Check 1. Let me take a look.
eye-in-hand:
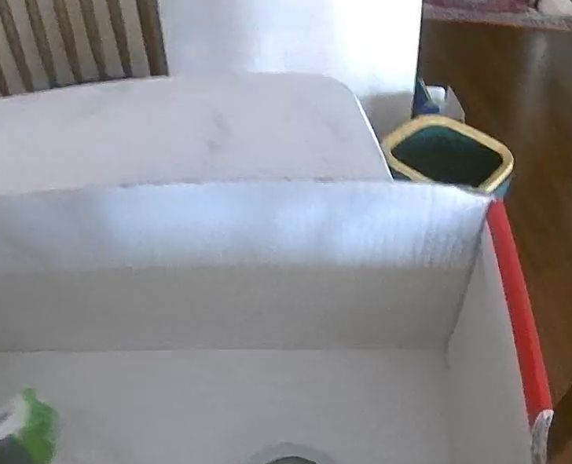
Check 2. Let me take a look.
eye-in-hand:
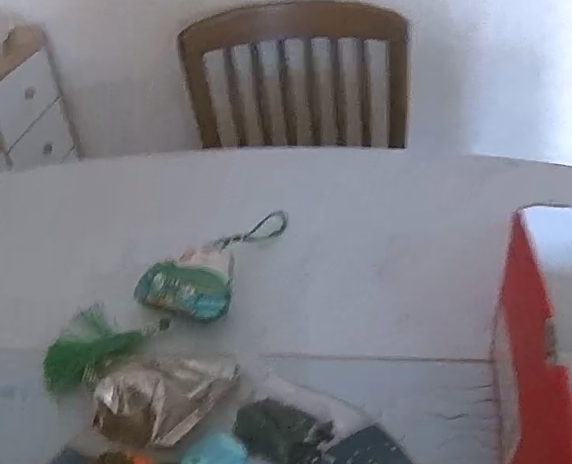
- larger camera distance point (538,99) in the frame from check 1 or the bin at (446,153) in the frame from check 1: point (538,99) in the frame from check 1
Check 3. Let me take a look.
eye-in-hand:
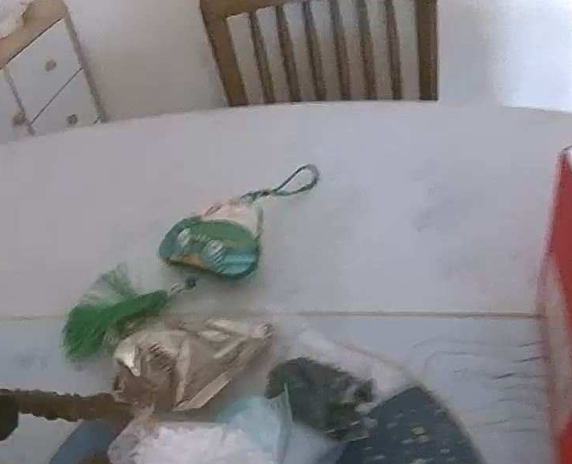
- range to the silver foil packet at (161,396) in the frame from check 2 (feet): 1.0
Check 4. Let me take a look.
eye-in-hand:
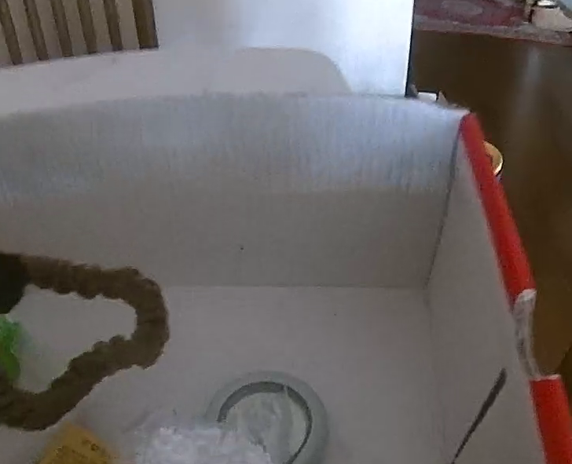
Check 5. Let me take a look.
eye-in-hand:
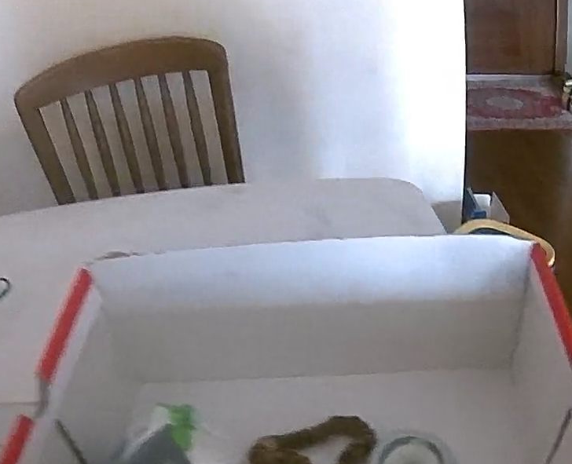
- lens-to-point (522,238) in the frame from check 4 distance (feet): 4.8
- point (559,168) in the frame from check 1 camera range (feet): 5.4
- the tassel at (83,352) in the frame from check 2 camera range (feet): 1.3
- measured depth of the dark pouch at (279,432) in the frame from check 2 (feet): 1.0
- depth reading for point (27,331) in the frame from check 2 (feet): 1.4
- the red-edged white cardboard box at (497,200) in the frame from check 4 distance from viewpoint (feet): 0.6
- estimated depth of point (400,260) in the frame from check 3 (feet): 1.3
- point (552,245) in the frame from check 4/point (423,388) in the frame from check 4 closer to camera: point (423,388) in the frame from check 4
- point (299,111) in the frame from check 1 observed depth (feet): 1.5
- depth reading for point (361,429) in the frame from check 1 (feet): 0.9
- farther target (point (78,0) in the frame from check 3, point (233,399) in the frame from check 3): point (78,0) in the frame from check 3
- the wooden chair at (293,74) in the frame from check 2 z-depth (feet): 4.0
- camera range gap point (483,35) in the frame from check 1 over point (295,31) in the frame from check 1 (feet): 3.2
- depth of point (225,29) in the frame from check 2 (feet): 3.7
